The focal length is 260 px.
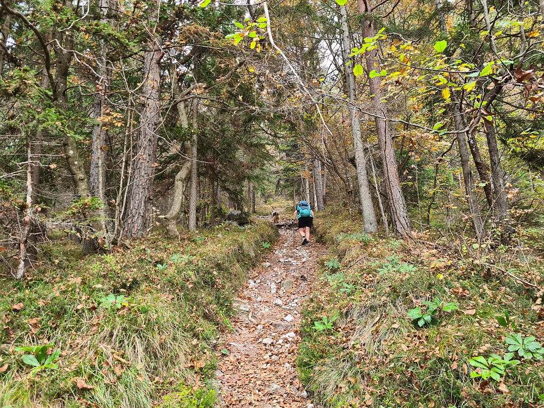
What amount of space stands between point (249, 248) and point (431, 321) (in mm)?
6441

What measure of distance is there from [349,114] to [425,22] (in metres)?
4.70

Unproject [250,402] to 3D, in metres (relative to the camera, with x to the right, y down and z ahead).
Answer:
(-0.32, 2.95, 3.91)

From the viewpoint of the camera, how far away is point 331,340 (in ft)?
14.6

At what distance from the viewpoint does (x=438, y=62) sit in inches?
116

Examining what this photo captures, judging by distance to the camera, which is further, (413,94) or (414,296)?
(413,94)

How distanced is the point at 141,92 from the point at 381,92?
7659 millimetres

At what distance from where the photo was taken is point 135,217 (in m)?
8.00

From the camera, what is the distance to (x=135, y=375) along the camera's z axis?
3.50 m

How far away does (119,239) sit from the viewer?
22.6 feet

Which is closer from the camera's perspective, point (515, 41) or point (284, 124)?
point (515, 41)

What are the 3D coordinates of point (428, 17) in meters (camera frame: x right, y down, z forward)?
(5.76, -6.86, 9.66)

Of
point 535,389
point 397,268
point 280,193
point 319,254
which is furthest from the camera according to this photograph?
point 280,193

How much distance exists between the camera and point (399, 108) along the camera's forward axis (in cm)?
970

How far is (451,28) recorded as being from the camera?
8109 mm

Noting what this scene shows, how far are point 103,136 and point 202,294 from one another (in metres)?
6.80

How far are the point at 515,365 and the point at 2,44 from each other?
380 inches

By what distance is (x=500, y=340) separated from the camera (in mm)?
3172

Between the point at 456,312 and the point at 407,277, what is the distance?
1.00m

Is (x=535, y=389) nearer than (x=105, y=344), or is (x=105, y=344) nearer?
(x=535, y=389)

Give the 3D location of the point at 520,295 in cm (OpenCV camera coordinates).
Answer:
(370, 135, 390)

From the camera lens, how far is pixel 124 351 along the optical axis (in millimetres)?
3676

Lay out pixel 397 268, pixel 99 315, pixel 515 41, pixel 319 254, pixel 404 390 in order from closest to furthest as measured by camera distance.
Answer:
pixel 404 390 → pixel 99 315 → pixel 397 268 → pixel 515 41 → pixel 319 254
